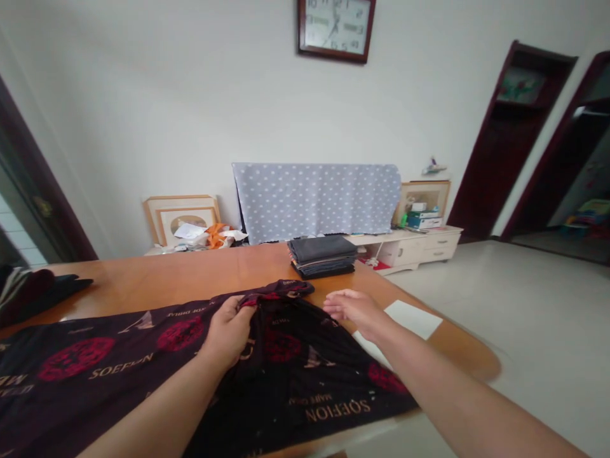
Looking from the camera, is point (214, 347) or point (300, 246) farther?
point (300, 246)

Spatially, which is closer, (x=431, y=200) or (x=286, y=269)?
(x=286, y=269)

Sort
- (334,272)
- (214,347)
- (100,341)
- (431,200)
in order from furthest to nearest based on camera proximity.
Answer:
(431,200)
(334,272)
(100,341)
(214,347)

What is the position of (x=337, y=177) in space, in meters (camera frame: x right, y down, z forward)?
(0.235, -0.501, 1.542)

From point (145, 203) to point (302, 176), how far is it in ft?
3.822

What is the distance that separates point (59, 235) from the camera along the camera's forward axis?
1.141 metres

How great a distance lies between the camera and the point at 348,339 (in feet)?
1.284

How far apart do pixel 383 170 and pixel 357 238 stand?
75.0cm

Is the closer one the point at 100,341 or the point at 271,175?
the point at 100,341

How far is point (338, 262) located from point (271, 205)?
92.6 cm

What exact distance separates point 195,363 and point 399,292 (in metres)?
0.518

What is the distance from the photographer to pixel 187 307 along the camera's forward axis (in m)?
0.476

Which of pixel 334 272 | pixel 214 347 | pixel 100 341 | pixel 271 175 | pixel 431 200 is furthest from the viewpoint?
pixel 431 200

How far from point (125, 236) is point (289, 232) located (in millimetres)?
1310

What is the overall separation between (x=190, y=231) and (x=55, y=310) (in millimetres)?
1073

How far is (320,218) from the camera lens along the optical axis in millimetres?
1622

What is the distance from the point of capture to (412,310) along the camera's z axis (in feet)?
1.619

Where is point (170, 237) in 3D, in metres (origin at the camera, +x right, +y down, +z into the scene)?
(-1.033, 0.082, 1.484)

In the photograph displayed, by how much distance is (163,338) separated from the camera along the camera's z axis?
1.233 ft

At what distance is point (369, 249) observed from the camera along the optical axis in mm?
2205

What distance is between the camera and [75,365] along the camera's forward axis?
0.321 metres

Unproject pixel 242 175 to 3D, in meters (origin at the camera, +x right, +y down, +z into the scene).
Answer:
(-0.400, -0.446, 1.271)

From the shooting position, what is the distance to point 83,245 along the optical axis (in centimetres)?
123.7
